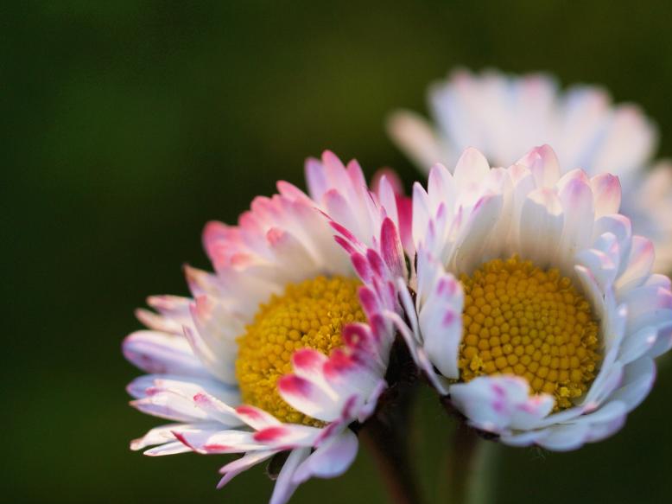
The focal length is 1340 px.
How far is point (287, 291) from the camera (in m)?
0.07
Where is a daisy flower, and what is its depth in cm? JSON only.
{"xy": [271, 335], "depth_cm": 6.6}
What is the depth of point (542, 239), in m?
0.07
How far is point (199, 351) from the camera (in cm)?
6.7
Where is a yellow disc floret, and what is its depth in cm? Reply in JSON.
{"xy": [528, 328], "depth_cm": 6.4}
